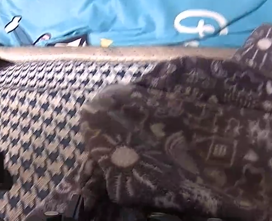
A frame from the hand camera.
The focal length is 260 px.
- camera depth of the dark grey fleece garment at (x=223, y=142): 19.6cm
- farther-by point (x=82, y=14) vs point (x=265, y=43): 18.7cm
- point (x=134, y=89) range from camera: 24.6cm
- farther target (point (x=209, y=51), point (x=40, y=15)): point (x=40, y=15)
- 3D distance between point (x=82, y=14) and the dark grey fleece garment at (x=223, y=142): 34.7cm
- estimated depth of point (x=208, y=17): 34.7cm
